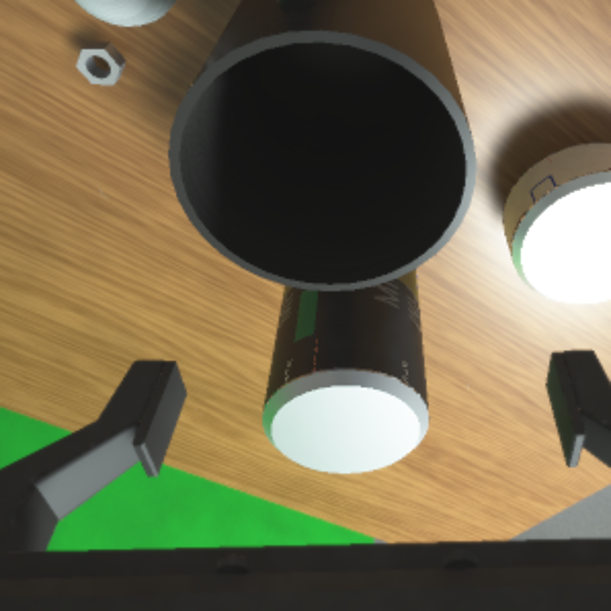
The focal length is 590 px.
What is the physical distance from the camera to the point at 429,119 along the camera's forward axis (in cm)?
23.1

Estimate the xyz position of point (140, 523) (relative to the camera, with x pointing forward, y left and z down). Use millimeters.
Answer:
(625, 147, 199)

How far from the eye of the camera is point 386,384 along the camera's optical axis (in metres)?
0.223

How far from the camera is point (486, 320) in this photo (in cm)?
36.5

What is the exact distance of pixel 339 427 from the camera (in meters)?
0.240

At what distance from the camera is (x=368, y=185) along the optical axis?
9.35 inches

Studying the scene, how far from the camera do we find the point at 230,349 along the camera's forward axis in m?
0.401

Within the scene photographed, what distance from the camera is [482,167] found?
0.287 m

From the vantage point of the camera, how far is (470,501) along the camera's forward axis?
51.8 cm

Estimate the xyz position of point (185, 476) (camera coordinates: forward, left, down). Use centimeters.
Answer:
(67.5, 11.7, 17.2)
